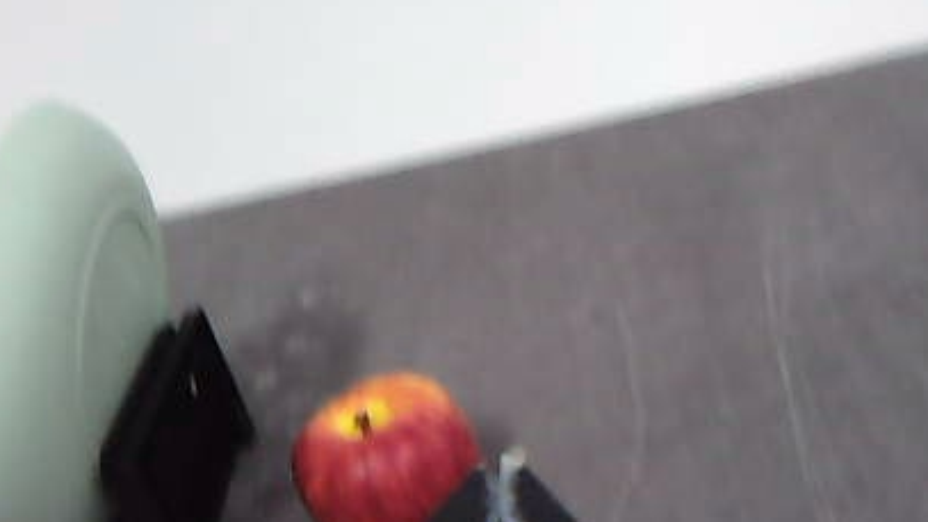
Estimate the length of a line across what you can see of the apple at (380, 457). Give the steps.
Actual size ~ 7.2 cm
Edge pixels: (317, 521), (446, 392)
Size in pixels = sqrt((446 - 317)**2 + (521 - 392)**2) = 182 px
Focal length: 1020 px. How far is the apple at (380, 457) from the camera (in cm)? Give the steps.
Depth = focal length * actual size / size in pixels = 1020 * 7.2 / 182 = 40.4 cm
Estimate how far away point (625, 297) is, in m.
0.568
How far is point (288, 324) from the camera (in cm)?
62.0
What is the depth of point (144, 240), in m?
0.463
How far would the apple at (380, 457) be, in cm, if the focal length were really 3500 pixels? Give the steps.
Depth = focal length * actual size / size in pixels = 3500 * 7.2 / 182 = 138.5 cm
